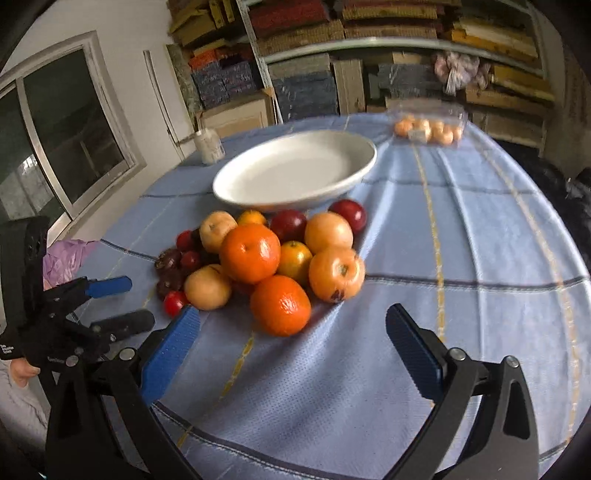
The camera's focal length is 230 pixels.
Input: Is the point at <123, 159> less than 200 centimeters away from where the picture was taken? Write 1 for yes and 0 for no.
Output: 1
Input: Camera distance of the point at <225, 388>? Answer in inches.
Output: 5.7 inches
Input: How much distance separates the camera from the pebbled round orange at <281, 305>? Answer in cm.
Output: 15.1 centimeters
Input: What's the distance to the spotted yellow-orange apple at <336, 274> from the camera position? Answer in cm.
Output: 16.6 centimeters
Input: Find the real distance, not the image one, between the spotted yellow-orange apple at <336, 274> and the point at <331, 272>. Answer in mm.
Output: 4 millimeters
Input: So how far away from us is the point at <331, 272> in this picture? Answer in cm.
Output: 16.7 centimeters
